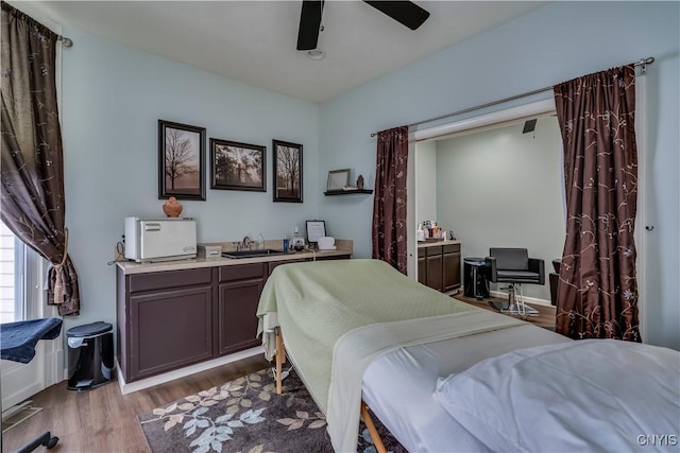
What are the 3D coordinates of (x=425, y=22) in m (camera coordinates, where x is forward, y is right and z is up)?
(2.18, 0.62, 1.48)

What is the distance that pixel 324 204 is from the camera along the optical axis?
375 centimetres

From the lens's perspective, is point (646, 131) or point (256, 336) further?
point (256, 336)

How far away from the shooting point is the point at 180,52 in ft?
8.59

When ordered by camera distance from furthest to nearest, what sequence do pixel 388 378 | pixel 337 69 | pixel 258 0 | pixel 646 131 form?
1. pixel 337 69
2. pixel 258 0
3. pixel 646 131
4. pixel 388 378

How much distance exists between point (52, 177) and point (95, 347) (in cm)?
126

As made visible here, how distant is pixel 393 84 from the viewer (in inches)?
115

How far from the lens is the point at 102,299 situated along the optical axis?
2.45 meters

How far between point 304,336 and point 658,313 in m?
1.89

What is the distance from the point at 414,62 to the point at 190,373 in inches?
131

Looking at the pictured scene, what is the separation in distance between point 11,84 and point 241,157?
5.45ft

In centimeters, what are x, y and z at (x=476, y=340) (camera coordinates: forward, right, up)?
(122, 55, -46)

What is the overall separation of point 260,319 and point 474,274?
3302mm

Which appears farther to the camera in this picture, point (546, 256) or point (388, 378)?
point (546, 256)

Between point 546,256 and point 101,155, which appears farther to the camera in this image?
point 546,256

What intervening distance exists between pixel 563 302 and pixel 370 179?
76.6 inches

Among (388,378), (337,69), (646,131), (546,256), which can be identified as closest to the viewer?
(388,378)

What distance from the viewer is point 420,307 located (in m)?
1.64

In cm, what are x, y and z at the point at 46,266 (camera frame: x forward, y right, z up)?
(220, -214, -29)

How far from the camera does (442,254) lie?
4457mm

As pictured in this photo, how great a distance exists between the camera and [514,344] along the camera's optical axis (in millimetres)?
1173

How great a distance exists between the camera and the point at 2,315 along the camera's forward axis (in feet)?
6.57

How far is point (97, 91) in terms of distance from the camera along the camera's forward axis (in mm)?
2422
